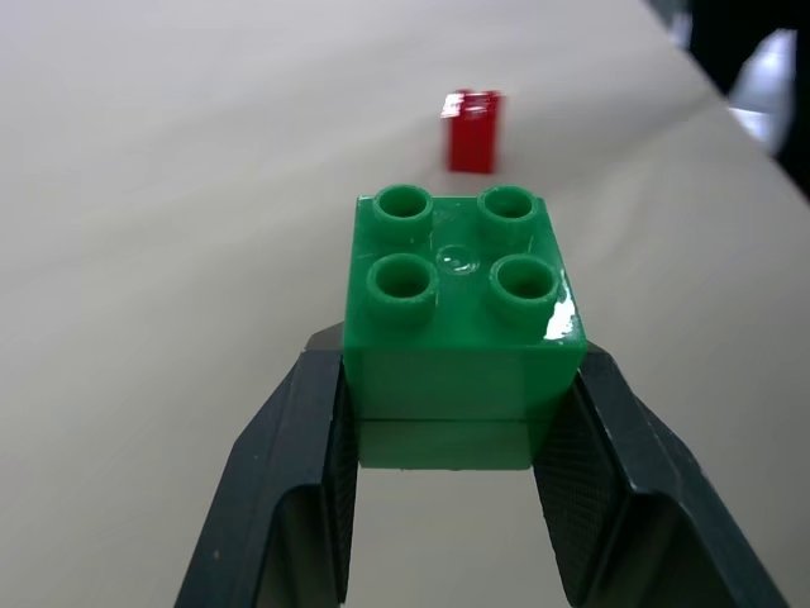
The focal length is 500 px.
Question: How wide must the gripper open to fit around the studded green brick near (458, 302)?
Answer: 33 mm

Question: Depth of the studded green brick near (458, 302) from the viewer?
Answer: 73 mm

